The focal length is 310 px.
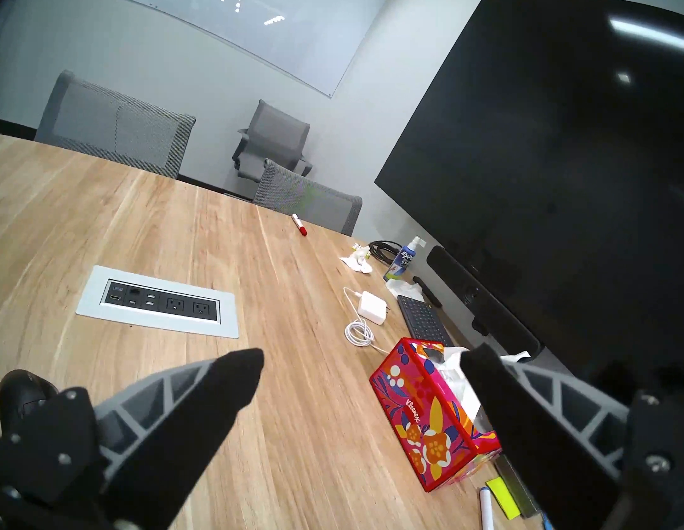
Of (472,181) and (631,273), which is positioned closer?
(631,273)

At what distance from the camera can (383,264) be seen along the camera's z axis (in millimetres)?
1204

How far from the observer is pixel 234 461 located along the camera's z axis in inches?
13.50

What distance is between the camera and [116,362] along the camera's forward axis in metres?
0.368

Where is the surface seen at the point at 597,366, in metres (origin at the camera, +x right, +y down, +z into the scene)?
(0.558, 0.222, 0.568)

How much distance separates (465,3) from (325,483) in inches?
80.81

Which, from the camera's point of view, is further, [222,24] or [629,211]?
[222,24]

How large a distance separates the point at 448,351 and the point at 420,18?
80.47 inches

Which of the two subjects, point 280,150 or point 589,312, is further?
point 280,150

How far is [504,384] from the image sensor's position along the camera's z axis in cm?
7.9

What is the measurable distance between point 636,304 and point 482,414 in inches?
16.96

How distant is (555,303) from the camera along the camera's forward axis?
67.8 centimetres

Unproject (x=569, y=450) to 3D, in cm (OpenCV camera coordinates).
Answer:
(4.8, 4.0, 5.4)

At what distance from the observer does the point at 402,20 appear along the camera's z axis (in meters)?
1.860

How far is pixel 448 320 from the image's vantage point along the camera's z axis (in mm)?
1035

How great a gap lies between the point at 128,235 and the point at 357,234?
1226 millimetres

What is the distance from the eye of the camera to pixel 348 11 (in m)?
2.155

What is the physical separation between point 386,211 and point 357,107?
987 millimetres

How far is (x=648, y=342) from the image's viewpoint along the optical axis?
49.4 centimetres

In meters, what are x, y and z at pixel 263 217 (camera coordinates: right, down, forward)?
(-0.256, -0.154, 0.991)

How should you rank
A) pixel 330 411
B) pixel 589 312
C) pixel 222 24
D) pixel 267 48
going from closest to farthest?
pixel 330 411 < pixel 589 312 < pixel 222 24 < pixel 267 48

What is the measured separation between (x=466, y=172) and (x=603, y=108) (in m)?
0.443

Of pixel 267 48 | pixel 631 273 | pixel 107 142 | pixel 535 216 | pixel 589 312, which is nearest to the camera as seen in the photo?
pixel 631 273
